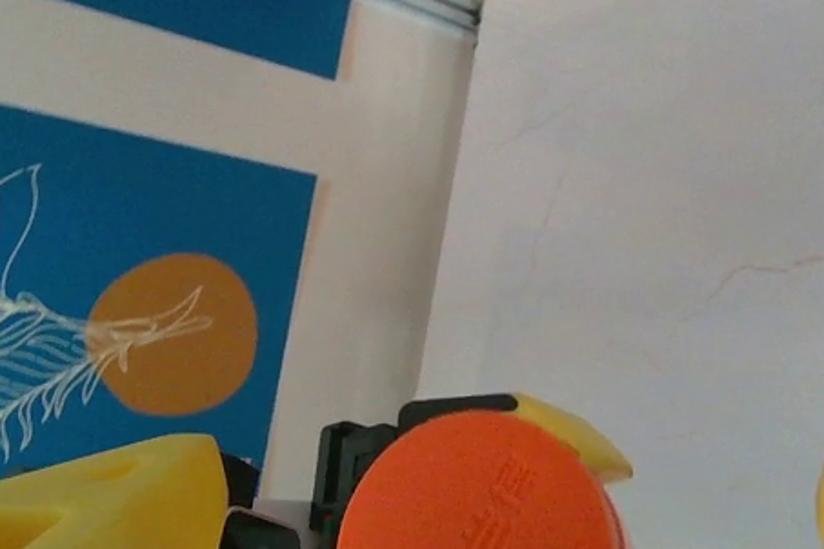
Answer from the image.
**Which gripper-frame move puts the fingers right at the orange cap? Answer in inches.**
0.3 inches left; 1.2 inches down; 0.6 inches forward

